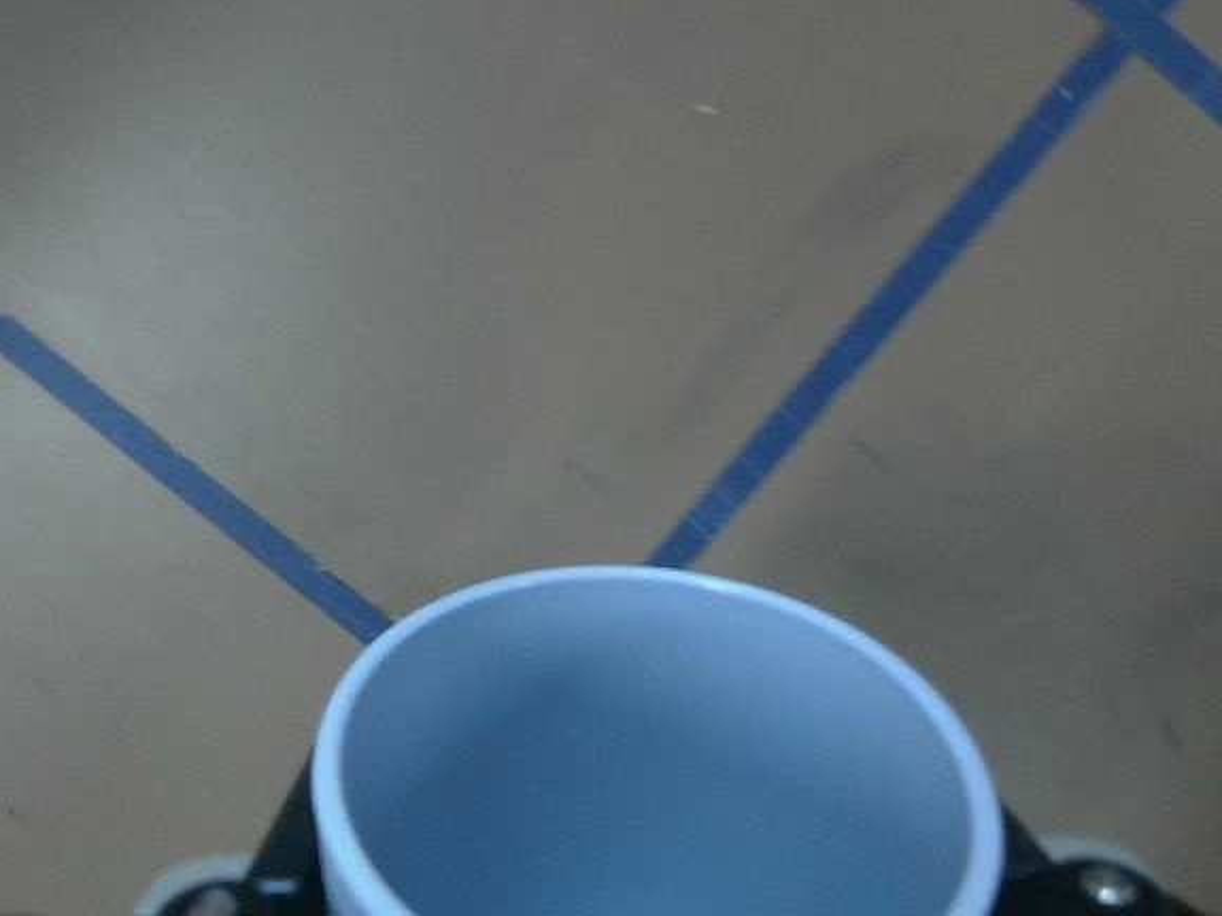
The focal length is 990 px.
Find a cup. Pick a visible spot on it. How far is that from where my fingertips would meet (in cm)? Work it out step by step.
Where the fingertips would meet: at (619, 764), depth: about 16.0 cm
Cup: at (615, 740), depth: about 14.3 cm
Ahead = object depth - fingertip depth = 14.3 - 16.0 = -1.7 cm
Right of the fingertips: about -0.2 cm
Down from the fingertips: about -1.0 cm
Distance = sqrt(ahead^2 + right^2 + down^2) = sqrt((-1.7)^2 + (-0.2)^2 + (-1.0)^2) = 2.0 cm
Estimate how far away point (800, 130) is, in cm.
24.5
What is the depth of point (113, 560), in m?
0.264
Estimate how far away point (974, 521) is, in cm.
25.5
